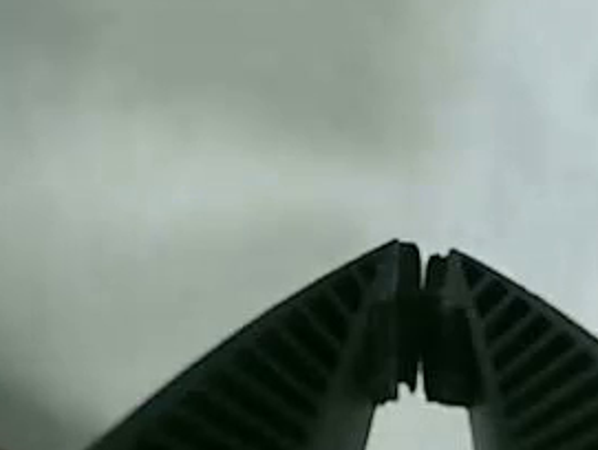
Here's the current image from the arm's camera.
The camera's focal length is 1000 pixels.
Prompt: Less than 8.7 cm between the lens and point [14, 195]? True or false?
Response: false

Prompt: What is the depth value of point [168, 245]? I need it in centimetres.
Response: 15.4

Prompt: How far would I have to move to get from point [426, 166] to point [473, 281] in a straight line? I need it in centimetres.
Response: 2.4

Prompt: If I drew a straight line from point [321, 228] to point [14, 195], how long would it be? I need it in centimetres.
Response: 4.5

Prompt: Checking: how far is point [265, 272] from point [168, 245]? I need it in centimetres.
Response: 1.5

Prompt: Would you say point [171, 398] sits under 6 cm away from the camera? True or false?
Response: false

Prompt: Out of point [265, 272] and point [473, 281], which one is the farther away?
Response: point [265, 272]

